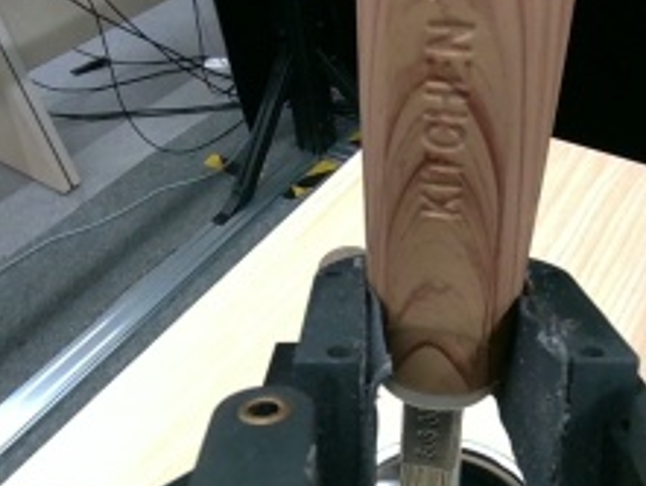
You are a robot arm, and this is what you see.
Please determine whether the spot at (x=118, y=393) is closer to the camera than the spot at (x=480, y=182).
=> no
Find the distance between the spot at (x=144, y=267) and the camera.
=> 153.2 centimetres
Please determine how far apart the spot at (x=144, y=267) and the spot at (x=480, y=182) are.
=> 151.5 centimetres
